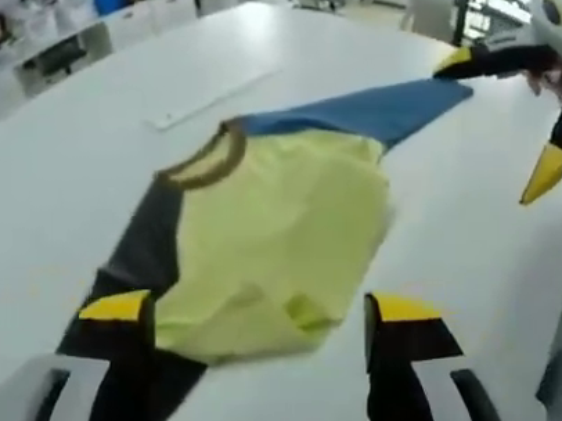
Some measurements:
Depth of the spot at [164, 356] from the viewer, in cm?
The depth is 20.7 cm.
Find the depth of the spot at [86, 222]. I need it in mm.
The depth is 303 mm.
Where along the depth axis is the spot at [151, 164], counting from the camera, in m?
Looks like 0.366 m.
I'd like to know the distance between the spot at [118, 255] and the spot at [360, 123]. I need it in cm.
Somewhere around 35.0 cm.
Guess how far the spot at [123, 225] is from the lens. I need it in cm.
Somewhere near 29.9 cm.
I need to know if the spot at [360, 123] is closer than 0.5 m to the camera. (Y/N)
Y
